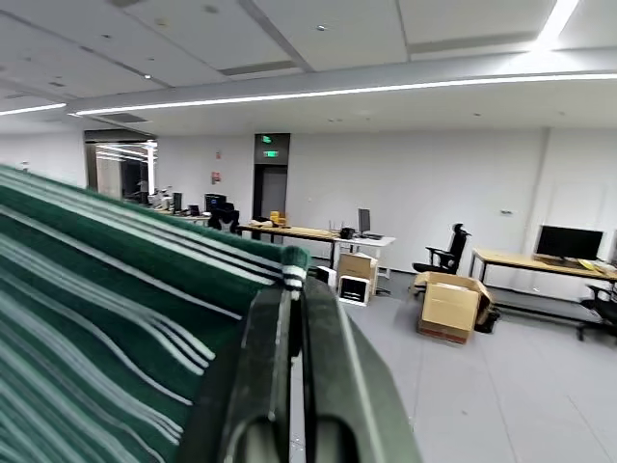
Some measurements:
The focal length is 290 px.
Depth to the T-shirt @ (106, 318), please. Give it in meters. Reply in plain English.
The distance between the lens and the T-shirt @ (106, 318) is 0.119 m.
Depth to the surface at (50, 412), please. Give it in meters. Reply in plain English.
The distance between the lens and the surface at (50, 412) is 0.137 m.
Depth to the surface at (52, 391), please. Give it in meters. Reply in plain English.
The distance between the lens and the surface at (52, 391) is 0.136 m.
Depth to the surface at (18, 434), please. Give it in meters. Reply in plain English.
The distance between the lens and the surface at (18, 434) is 0.147 m.
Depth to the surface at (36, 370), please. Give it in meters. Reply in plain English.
The distance between the lens and the surface at (36, 370) is 0.139 m.
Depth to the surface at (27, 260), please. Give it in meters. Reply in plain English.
The distance between the lens and the surface at (27, 260) is 0.134 m.
